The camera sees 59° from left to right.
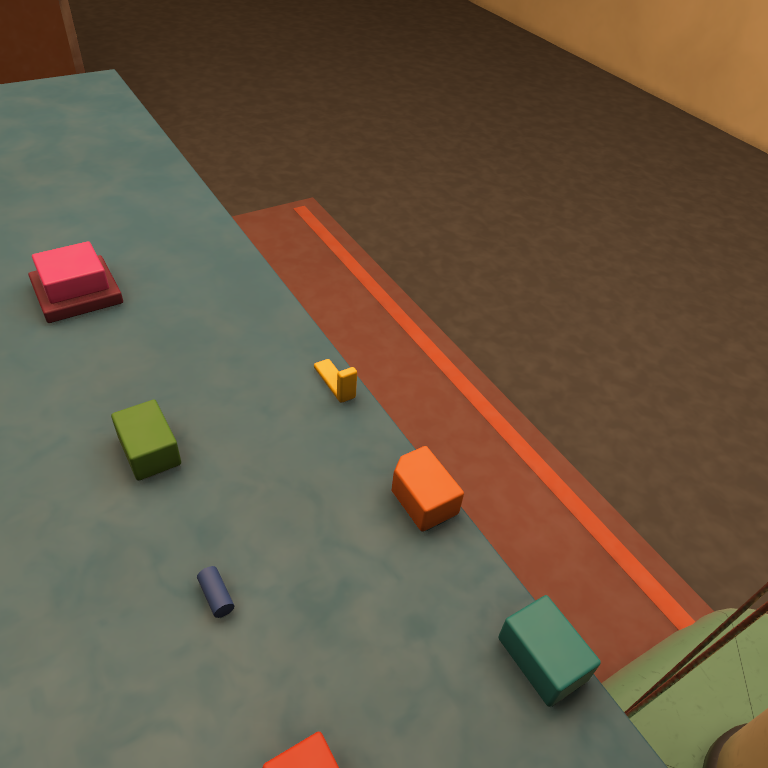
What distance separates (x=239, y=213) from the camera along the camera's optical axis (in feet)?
6.885

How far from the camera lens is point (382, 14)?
3.555m

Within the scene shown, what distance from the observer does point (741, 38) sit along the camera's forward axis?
2.612 m

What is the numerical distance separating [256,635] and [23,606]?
0.424 feet

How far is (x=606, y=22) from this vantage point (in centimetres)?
310.6

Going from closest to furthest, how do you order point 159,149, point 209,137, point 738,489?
point 159,149, point 738,489, point 209,137

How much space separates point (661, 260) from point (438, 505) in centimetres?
191.5

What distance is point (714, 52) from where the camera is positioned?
8.925ft

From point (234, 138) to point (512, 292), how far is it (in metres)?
1.234

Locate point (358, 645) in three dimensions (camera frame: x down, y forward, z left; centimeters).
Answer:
(14.3, 36.7, 1.4)

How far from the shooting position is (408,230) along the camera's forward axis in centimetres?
209.6

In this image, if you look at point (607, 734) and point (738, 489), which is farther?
point (738, 489)

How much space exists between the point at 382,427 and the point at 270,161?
2073 millimetres

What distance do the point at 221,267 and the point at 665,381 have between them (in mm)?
1385

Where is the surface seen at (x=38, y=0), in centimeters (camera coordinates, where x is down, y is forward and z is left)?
(-111.5, 195.5, 100.4)

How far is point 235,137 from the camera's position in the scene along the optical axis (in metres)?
2.456

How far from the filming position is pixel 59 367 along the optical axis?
0.499 metres

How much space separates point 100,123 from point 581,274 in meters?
1.519

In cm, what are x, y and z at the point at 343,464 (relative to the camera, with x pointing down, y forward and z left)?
(5.4, 45.3, 2.7)

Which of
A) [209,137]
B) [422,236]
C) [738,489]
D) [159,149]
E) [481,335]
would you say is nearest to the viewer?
[159,149]

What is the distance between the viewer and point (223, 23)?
3292 mm

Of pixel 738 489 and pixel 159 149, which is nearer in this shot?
pixel 159 149

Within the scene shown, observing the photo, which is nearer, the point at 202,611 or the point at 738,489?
the point at 202,611
